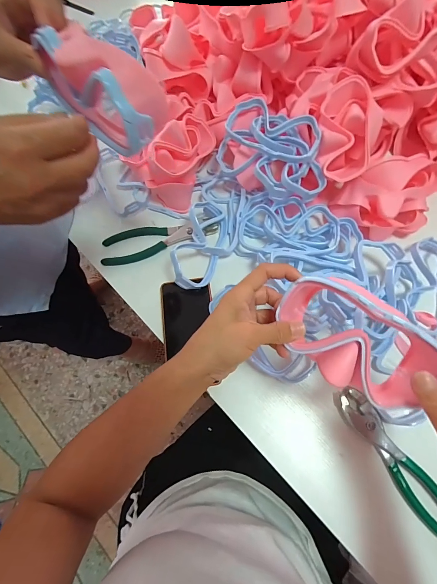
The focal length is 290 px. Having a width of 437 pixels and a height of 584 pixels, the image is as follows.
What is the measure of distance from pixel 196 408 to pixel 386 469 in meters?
0.379

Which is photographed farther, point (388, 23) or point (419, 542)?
point (388, 23)

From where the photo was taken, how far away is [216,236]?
0.499 meters

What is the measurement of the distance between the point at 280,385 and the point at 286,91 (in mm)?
530

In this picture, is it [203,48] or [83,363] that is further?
[83,363]

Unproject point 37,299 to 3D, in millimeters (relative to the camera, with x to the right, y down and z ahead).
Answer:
(-299, 13, 482)

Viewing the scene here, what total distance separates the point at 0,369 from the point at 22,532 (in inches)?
53.84

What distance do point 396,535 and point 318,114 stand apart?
573 millimetres

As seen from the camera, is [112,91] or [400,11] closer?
[112,91]

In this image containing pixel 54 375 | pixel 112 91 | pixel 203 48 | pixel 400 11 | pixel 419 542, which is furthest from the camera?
pixel 54 375

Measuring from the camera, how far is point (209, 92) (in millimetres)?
541

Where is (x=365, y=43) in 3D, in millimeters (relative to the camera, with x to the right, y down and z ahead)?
(226, -380, 447)

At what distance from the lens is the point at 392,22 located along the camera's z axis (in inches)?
16.58

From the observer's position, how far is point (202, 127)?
1.727ft

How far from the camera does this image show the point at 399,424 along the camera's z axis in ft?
1.217

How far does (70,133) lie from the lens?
23.7 cm

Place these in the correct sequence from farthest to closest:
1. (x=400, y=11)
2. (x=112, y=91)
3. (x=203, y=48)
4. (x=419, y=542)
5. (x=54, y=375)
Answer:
(x=54, y=375)
(x=203, y=48)
(x=400, y=11)
(x=419, y=542)
(x=112, y=91)

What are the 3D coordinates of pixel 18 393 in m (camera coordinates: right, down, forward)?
(-0.821, 0.413, 1.195)

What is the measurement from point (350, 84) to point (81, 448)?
0.593 meters

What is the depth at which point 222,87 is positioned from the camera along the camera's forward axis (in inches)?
20.30

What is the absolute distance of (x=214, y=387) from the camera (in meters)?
0.416

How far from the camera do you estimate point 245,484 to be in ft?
1.412

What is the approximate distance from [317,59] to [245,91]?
14.6 centimetres
